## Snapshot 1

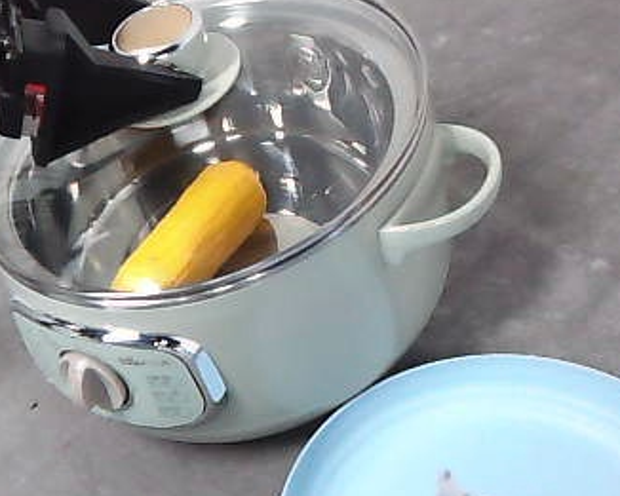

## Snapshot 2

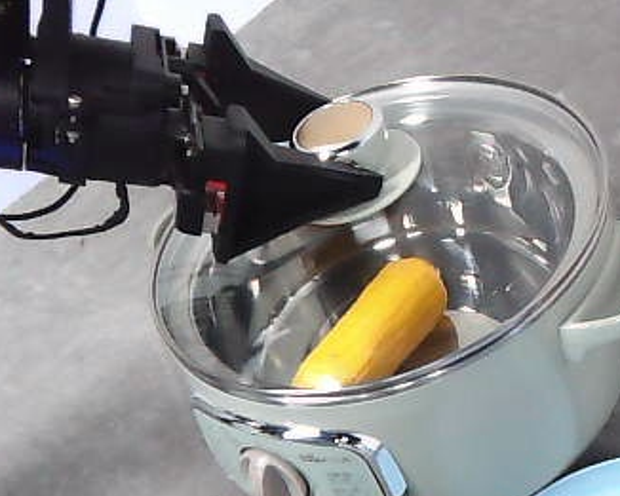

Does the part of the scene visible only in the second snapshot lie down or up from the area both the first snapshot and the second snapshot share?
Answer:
up
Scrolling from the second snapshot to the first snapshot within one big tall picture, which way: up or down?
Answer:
down
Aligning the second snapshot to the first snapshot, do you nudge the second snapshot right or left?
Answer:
left
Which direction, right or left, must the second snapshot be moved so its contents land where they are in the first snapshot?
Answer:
left
